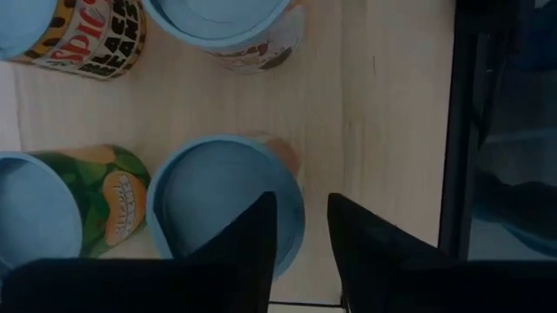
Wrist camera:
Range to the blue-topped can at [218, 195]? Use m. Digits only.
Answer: 0.125
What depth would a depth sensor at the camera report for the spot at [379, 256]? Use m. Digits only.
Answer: 0.063
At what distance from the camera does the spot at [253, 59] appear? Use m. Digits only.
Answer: 0.129
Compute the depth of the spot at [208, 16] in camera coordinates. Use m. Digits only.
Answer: 0.106
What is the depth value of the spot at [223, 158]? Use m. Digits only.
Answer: 0.123
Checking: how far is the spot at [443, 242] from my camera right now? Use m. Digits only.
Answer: 0.201
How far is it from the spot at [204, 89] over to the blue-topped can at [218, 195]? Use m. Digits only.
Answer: 0.070
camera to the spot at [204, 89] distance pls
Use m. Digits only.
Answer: 0.163
